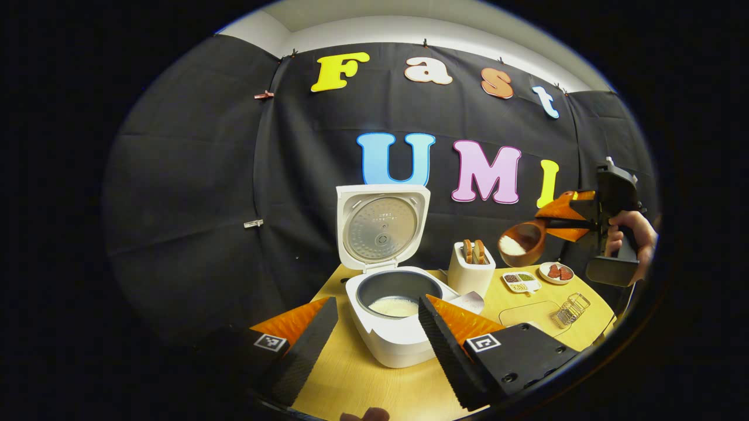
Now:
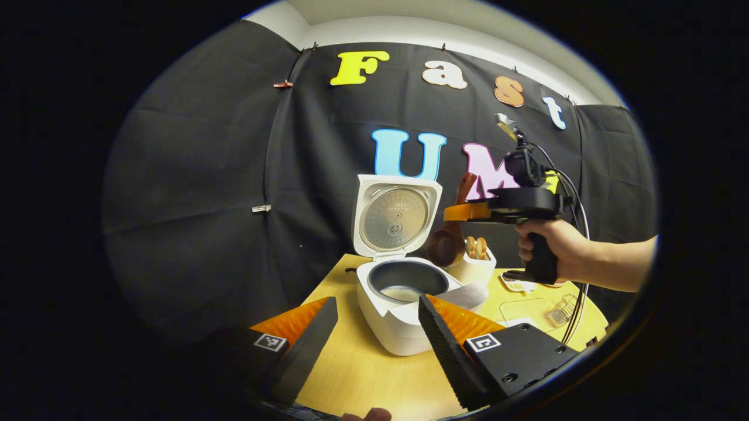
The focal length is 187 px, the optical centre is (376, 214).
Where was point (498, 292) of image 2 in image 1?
[499, 295]
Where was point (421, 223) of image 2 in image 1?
[411, 231]
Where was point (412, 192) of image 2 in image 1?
[397, 199]
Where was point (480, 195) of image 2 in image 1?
[475, 194]
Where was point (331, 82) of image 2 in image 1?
[312, 88]
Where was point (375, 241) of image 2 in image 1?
[363, 254]
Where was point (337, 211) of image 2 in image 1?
[328, 222]
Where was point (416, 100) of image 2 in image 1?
[400, 100]
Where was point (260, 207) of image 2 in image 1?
[252, 222]
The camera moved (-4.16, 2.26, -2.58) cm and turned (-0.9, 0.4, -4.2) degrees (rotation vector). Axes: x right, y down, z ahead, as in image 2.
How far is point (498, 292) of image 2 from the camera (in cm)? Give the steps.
In image 1: (499, 295)
Lens distortion: too large to triangulate
Depth ≈ 55.4 cm
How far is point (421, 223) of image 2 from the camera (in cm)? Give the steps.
In image 1: (411, 231)
Lens distortion: small
Corrected for the turn = (411, 231) rotated by (0.9, -0.4, 4.2) degrees = (408, 230)
Parallax in x = 408 - 421 = -13 px
Pixels from centre = 408 - 376 = 32 px
Depth = (focal length * move right - pixels from centre * move ahead) / parallax = (187 * (-4.16) - 32 * (-2.58)) / (-13) = (-777.92 - (-82.56)) / (-13) = -695.36 / (-13) = 53.5 cm
